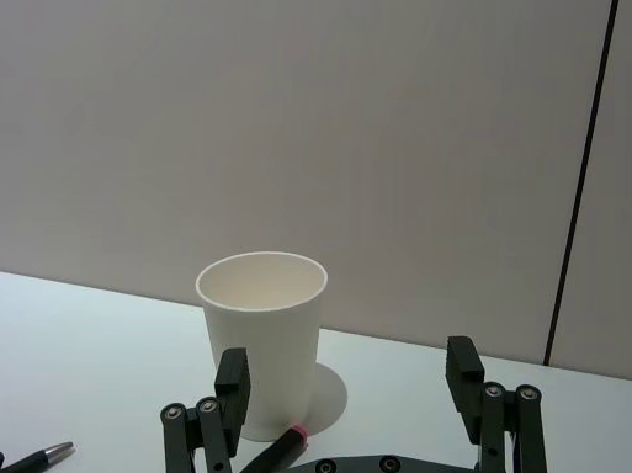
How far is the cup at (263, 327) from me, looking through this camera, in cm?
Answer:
30.6 cm
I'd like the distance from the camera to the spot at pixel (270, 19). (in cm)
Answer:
38.5 cm
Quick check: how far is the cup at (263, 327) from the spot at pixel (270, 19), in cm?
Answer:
24.5 cm
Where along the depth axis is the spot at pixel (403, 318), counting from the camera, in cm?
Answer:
45.9 cm
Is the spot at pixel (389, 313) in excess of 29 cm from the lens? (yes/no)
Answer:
Yes
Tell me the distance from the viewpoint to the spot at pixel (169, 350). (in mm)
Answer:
462 mm
